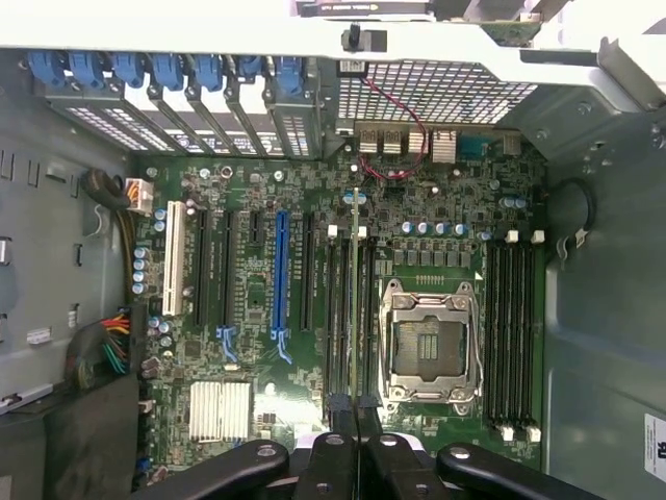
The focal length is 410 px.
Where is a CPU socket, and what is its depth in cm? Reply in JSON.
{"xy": [431, 359], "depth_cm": 31.6}
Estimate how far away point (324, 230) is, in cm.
32.2
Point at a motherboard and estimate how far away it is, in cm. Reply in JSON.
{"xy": [302, 281], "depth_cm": 31.9}
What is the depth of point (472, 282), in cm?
32.1
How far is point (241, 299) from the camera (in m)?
0.319
